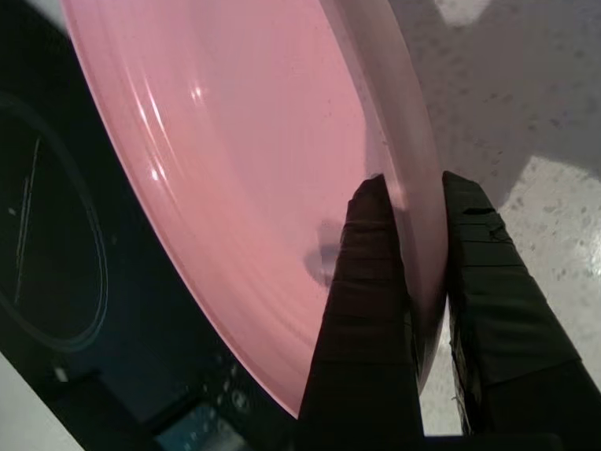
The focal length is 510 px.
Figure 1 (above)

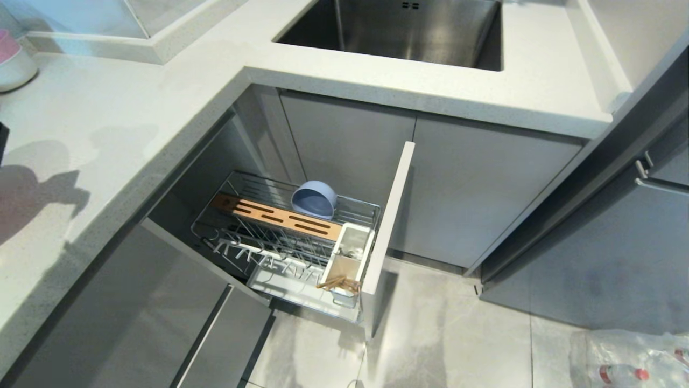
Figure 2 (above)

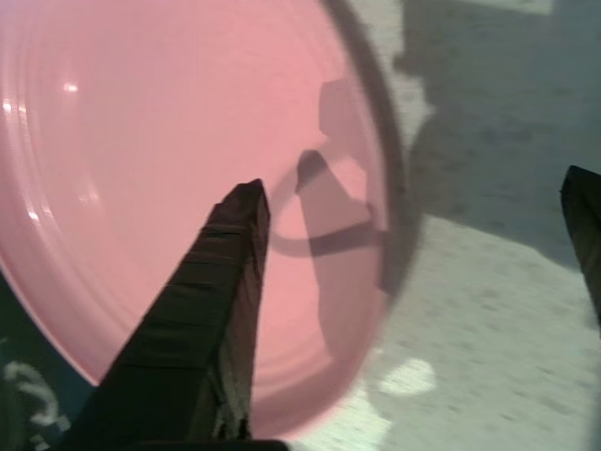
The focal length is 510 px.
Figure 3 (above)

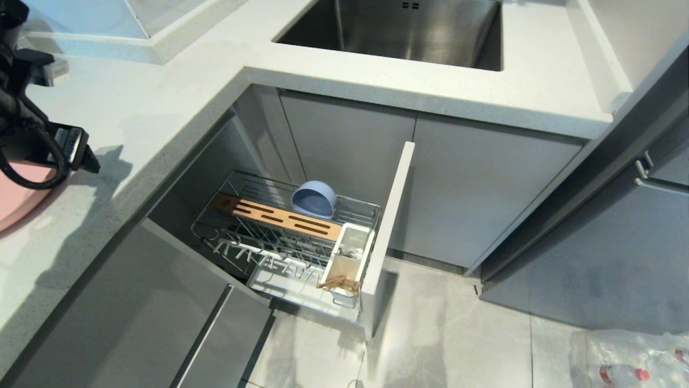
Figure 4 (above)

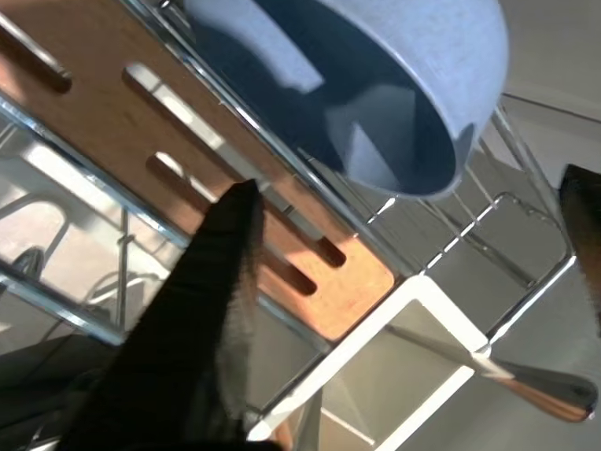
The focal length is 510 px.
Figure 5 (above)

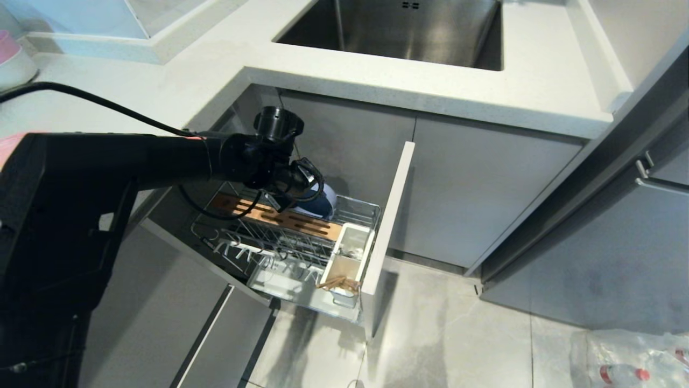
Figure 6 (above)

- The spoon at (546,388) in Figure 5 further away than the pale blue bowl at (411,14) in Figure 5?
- yes
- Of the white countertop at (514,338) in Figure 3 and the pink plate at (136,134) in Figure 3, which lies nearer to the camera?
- the white countertop
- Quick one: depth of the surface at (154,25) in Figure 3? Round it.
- 17 centimetres
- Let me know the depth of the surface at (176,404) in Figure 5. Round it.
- 7 centimetres
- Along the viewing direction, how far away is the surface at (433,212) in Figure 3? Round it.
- 15 centimetres
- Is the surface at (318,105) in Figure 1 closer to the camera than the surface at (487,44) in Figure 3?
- no
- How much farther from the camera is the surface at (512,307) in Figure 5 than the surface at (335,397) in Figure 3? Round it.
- 8 centimetres
